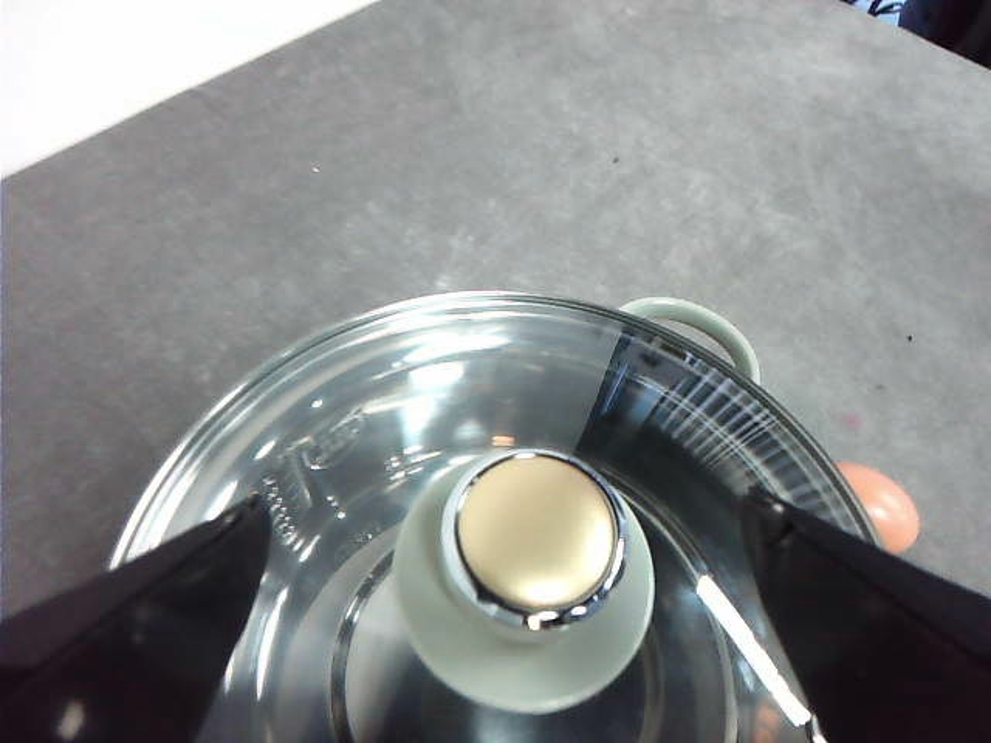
The forward offset of the knob located at <531, 554> from the gripper's fingertips along the tool axis is 27 mm.
To bring the jaws onto the knob located at <531, 554> vertically in the wrist view, the gripper should travel 28 mm down.
Taken left-right from the claw, the knob located at <531, 554> is located 6 mm to the right.
